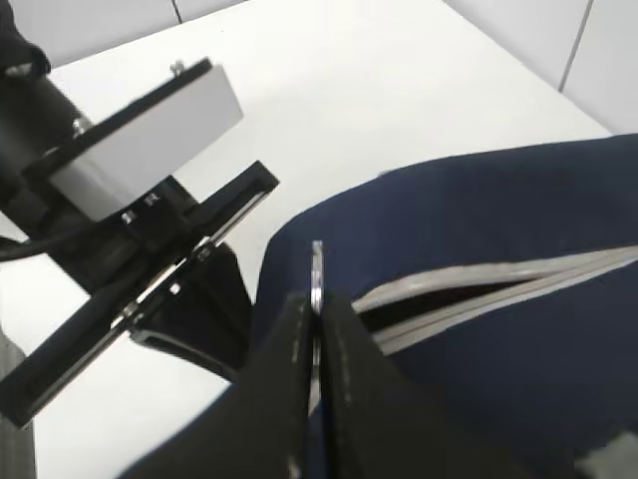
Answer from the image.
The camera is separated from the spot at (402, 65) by 25 inches.
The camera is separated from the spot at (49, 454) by 15 inches.
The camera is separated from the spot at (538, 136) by 20 inches.
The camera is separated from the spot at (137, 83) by 26 inches.
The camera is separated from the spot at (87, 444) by 15 inches.
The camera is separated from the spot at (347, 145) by 22 inches.
